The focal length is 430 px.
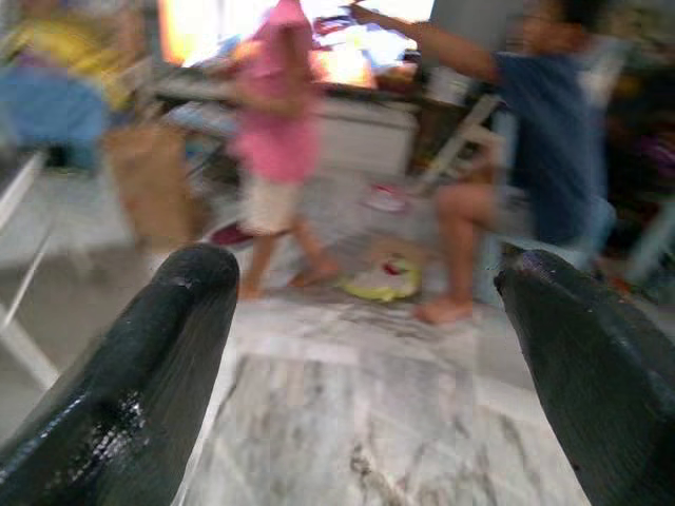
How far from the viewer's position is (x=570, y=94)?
1.05 meters

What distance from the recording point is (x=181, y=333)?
2.72 inches

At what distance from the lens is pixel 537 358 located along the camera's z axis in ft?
0.29

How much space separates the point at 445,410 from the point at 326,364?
32.1cm

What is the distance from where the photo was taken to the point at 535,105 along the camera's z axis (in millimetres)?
1067

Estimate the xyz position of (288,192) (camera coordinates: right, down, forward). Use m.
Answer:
(-0.119, -0.132, 1.035)

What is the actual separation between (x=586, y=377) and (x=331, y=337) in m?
1.17

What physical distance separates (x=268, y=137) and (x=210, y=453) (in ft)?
2.25

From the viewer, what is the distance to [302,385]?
3.492 ft

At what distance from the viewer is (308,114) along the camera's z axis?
3.042 feet

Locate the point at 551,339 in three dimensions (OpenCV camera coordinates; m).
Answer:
(0.041, 0.018, 0.082)

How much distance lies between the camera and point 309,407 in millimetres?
1018

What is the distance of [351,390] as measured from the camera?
1.07 meters

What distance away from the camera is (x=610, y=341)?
0.07 meters

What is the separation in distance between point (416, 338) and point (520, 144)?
609 mm

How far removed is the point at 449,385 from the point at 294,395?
1.352ft

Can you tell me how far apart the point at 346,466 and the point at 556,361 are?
0.95 meters

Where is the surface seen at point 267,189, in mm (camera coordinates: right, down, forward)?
(-166, -136, 1010)
